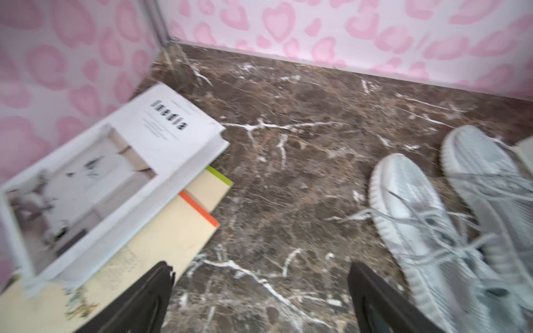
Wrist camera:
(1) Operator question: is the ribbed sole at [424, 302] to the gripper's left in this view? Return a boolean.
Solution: False
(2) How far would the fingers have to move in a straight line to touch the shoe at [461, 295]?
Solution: About 26.8 cm.
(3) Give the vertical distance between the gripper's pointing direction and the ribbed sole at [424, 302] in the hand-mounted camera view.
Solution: Down by 14.6 cm.
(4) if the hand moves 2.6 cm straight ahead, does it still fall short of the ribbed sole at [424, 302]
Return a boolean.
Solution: True
